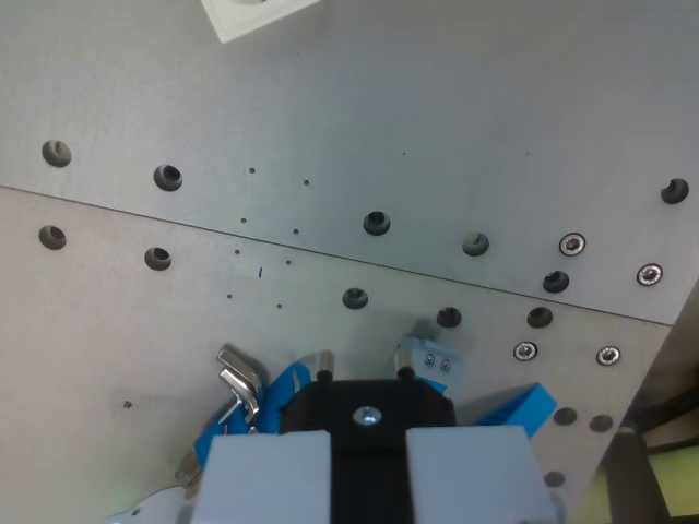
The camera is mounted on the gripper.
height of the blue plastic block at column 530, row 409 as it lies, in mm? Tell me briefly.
Its top is 21 millimeters up.
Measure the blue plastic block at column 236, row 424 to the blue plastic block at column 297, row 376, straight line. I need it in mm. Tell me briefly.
About 62 millimeters.
